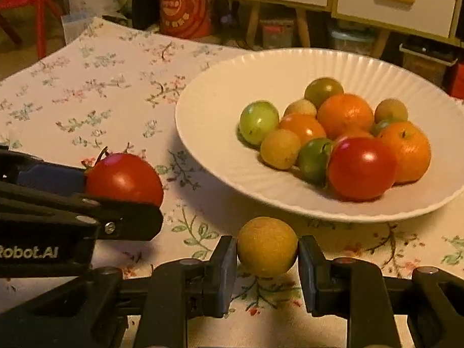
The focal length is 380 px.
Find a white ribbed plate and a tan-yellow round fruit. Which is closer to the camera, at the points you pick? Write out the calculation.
White ribbed plate: pixel (214, 137), depth ~ 23.7 cm
Tan-yellow round fruit: pixel (267, 246), depth ~ 13.2 cm
Depths: 13.2 < 23.7
Closer to the camera: tan-yellow round fruit
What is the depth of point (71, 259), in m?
0.10
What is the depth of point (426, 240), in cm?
20.6
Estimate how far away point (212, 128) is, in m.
0.24
